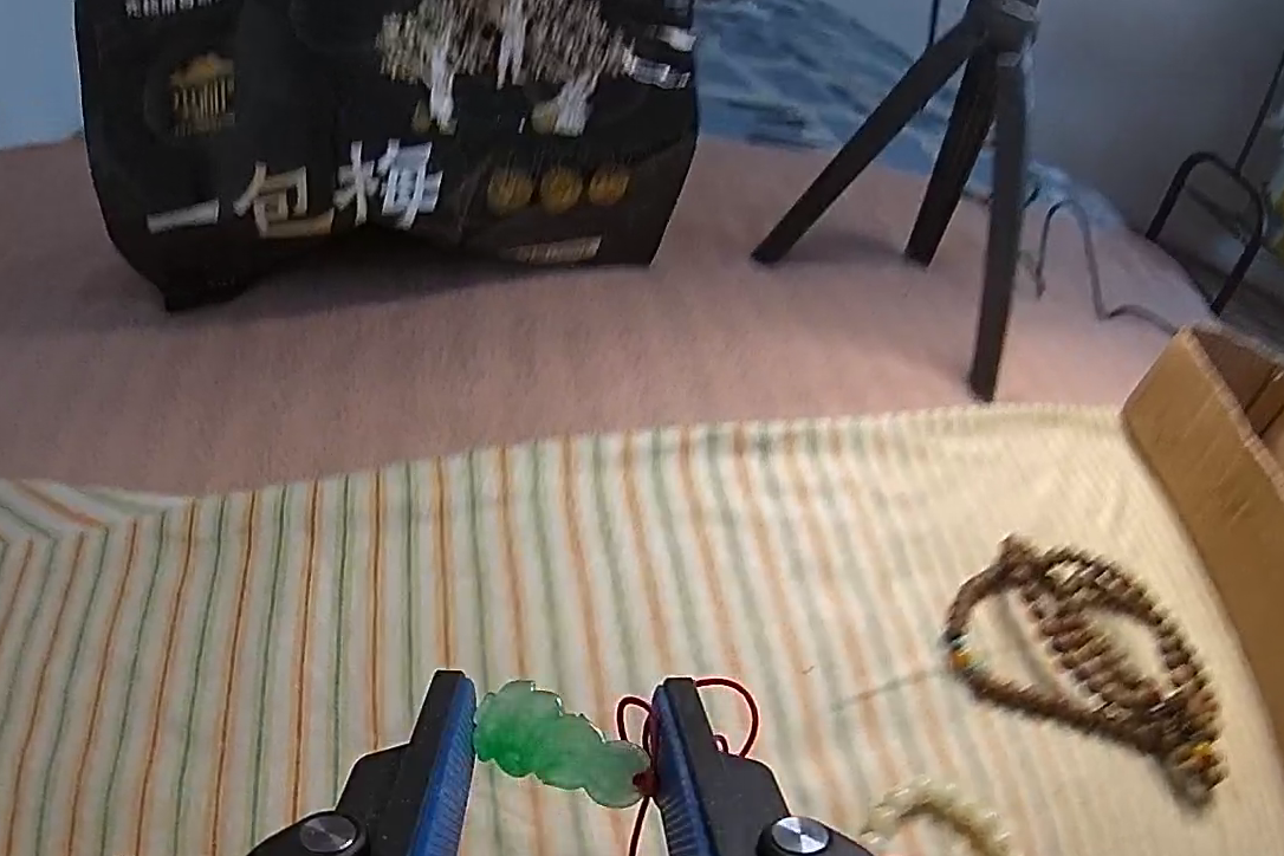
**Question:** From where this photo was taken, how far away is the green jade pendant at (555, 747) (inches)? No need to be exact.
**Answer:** 4 in

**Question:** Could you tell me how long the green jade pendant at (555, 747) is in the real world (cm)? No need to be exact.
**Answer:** 3 cm

